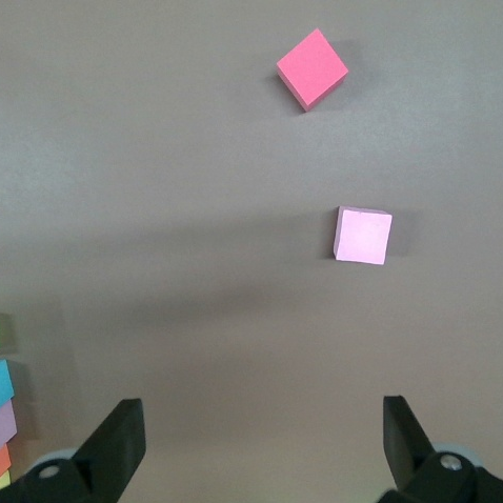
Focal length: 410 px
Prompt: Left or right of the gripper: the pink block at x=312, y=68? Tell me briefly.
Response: Looks like right.

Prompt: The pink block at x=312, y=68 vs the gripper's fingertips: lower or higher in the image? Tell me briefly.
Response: In the image, the pink block at x=312, y=68 appears higher than the gripper's fingertips.

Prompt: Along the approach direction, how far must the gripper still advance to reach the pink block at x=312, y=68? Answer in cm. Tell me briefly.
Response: 32.3 cm ahead.

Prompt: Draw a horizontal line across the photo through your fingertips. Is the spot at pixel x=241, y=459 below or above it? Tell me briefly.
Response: The spot at pixel x=241, y=459 appears below the fingertips in the photo.

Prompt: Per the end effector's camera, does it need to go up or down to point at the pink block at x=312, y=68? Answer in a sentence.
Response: Move up in the image.

